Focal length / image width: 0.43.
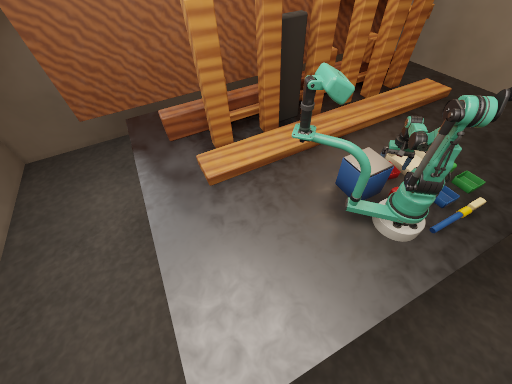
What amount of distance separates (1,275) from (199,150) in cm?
164.1

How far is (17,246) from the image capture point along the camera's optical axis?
1.664 m

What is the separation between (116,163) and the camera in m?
2.214

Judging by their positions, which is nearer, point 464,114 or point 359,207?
point 464,114

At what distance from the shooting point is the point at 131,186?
2.005 metres

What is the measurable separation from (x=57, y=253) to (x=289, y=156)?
1727 mm

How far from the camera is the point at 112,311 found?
1.349 meters

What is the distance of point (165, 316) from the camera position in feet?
4.327

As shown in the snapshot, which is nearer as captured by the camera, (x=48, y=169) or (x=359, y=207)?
(x=359, y=207)

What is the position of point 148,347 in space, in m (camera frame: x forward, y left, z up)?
(1.225, 0.564, -0.816)

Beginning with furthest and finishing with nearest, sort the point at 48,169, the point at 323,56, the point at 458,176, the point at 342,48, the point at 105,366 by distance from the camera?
the point at 48,169
the point at 342,48
the point at 105,366
the point at 323,56
the point at 458,176

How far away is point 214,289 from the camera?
26.35 inches

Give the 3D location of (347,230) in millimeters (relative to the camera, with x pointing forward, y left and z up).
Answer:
(776, -304, -128)

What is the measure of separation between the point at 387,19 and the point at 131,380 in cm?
209.1

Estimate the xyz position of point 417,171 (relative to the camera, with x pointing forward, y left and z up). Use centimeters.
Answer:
(56.4, -39.0, 5.0)

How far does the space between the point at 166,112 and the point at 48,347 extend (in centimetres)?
139.3

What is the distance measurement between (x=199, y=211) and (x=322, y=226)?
439mm

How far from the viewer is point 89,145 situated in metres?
2.420

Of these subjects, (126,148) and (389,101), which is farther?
(126,148)

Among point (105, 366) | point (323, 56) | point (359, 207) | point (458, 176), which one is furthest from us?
point (105, 366)

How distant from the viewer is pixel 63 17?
105.6 cm

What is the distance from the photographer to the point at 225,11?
131.9cm

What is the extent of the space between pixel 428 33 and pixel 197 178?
3.024 meters
